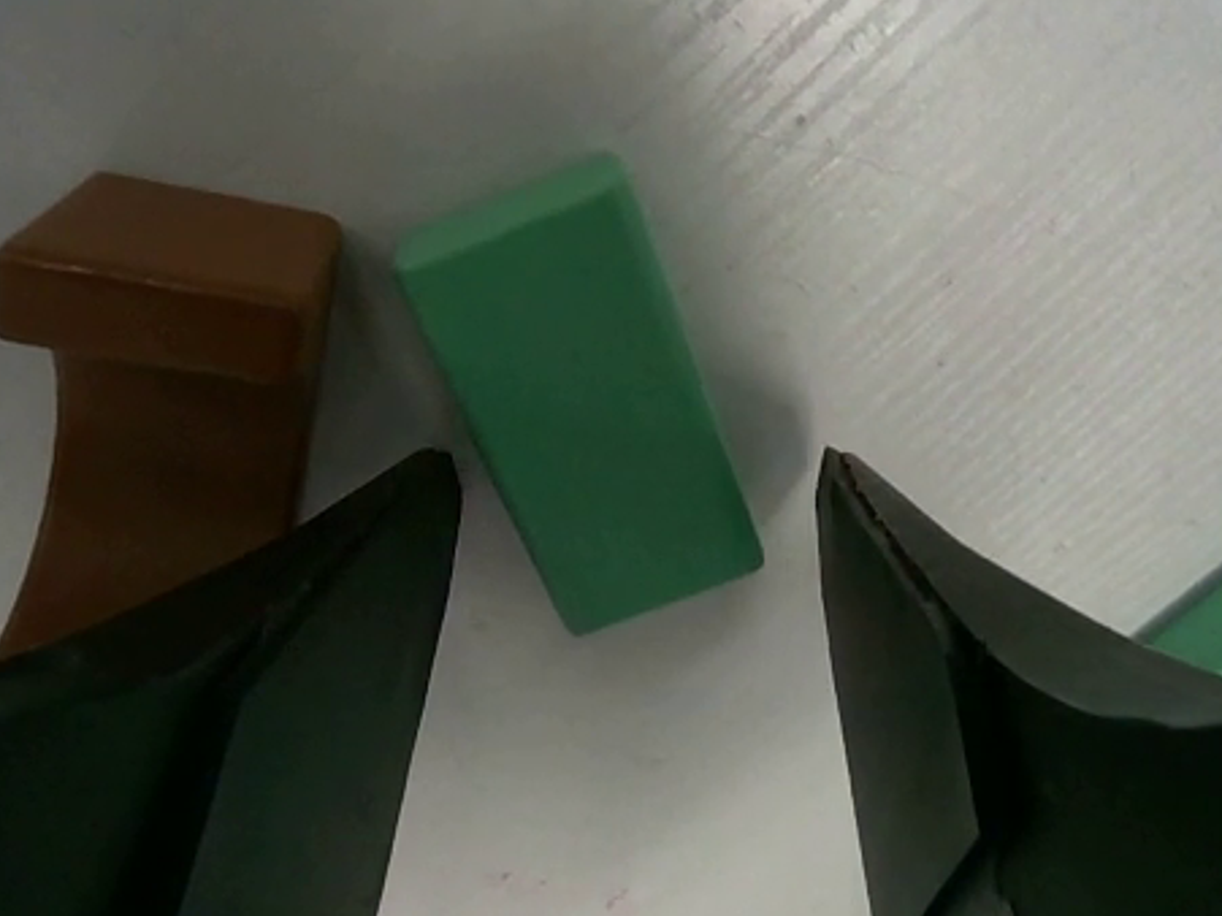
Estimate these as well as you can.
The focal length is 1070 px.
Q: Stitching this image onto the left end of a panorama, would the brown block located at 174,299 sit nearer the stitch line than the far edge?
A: No.
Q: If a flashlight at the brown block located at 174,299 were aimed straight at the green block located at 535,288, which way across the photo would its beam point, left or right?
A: Right.
